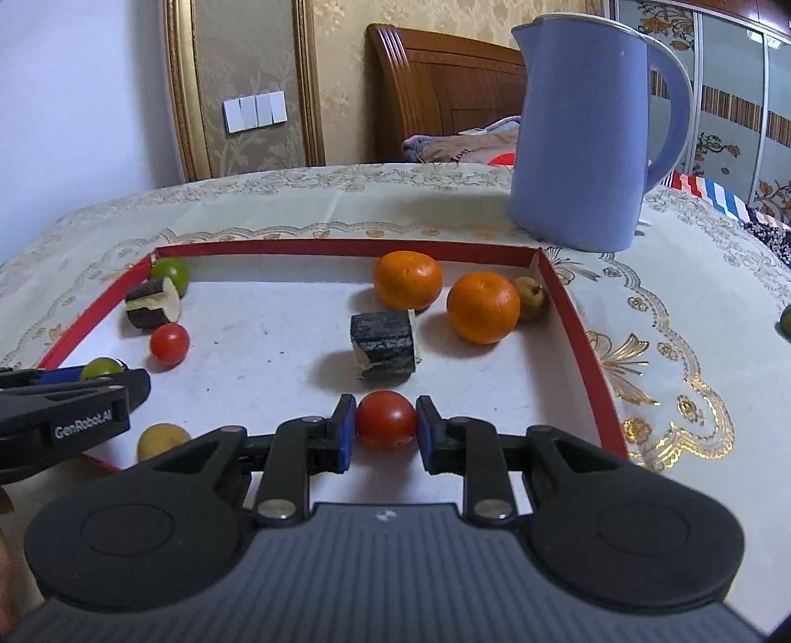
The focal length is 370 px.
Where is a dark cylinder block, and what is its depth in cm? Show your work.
Pixel: (385, 345)
Endpoints: (353, 349), (414, 344)
Apparent span = sqrt((414 - 353)^2 + (349 - 344)^2) = 61 px
Actual span: about 2.9 cm
Distance = focal length * actual span / apparent span = 370 * 2.9 / 61 = 17.6 cm
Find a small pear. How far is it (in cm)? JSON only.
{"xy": [531, 297], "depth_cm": 21.7}
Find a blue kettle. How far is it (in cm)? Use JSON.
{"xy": [588, 128], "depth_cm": 26.9}
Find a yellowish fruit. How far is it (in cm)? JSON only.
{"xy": [160, 439], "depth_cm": 13.8}
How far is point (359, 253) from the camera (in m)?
0.264
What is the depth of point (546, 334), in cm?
21.6
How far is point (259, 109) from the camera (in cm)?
83.9
